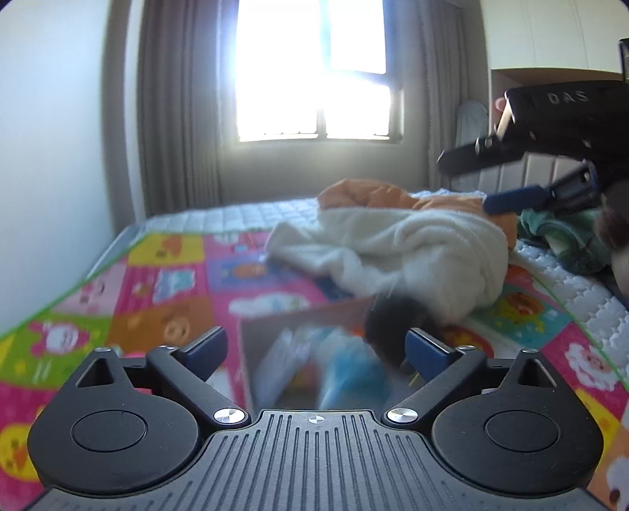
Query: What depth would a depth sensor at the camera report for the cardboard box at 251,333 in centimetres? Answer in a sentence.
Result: From where the picture was taken, the cardboard box at 251,333 is about 34.1 centimeters away.
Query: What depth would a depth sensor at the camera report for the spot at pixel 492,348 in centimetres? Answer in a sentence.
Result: From where the picture was taken, the spot at pixel 492,348 is about 35.5 centimeters away.
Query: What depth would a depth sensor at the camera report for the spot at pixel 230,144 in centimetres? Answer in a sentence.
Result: From where the picture was taken, the spot at pixel 230,144 is about 188.1 centimeters away.
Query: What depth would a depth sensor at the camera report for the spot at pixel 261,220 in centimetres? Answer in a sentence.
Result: From where the picture was taken, the spot at pixel 261,220 is about 101.5 centimeters away.
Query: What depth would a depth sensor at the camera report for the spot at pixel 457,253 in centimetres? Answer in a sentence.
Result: From where the picture was taken, the spot at pixel 457,253 is about 43.9 centimeters away.
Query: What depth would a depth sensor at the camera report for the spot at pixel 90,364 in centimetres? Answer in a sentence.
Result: From where the picture was taken, the spot at pixel 90,364 is about 7.1 centimeters away.
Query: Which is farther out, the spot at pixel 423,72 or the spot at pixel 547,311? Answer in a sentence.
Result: Between the spot at pixel 547,311 and the spot at pixel 423,72, the one that lies farther from the camera is the spot at pixel 423,72.
